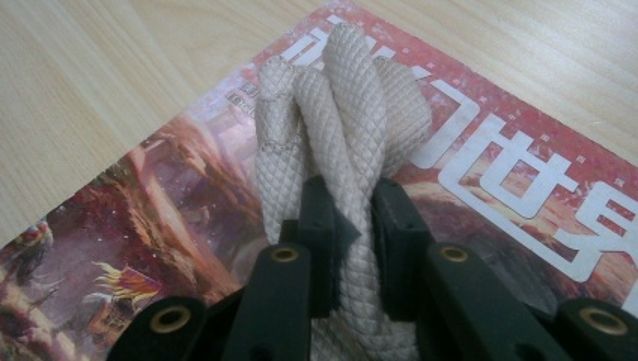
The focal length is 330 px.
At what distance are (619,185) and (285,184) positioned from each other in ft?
0.41

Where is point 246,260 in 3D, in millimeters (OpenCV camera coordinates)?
(-24, 27, 111)

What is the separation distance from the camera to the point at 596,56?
0.16m

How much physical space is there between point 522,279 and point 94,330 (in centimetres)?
13.9

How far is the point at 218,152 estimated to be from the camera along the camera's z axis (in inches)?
5.04

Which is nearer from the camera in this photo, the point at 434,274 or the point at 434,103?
the point at 434,274

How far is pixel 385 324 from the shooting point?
7.6cm

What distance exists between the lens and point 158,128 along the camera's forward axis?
0.463 feet

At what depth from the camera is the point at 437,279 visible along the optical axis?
6.2 centimetres

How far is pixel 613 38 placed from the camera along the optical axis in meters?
0.16

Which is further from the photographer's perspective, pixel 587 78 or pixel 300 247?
pixel 587 78

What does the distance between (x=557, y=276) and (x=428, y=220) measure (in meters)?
0.04

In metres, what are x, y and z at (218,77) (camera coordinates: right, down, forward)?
(-0.046, -0.048, 0.152)

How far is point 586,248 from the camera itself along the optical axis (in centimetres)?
11.1

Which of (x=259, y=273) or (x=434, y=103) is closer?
(x=259, y=273)

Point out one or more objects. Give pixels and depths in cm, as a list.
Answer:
- cover (519,196): 11.9 cm

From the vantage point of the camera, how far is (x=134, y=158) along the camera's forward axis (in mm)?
128

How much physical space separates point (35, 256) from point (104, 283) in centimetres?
2.8
